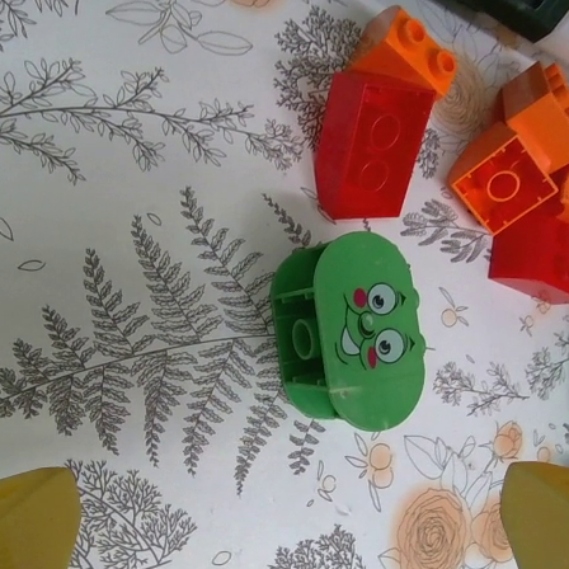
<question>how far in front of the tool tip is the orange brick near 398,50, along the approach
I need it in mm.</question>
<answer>approximately 126 mm</answer>
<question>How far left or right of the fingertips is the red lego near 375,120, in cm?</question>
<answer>2.9 cm right</answer>
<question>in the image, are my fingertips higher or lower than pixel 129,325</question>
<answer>lower</answer>
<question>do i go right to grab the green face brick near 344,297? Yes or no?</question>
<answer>yes</answer>
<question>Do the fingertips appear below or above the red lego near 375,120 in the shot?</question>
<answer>below</answer>
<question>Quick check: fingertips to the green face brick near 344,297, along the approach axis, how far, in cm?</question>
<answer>approximately 6.9 cm</answer>
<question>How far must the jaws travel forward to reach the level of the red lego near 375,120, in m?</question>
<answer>approximately 0.110 m</answer>
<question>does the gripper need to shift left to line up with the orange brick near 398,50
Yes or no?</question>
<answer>no</answer>
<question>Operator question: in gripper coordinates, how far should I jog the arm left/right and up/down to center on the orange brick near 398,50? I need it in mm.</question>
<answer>39 mm right; 77 mm up</answer>
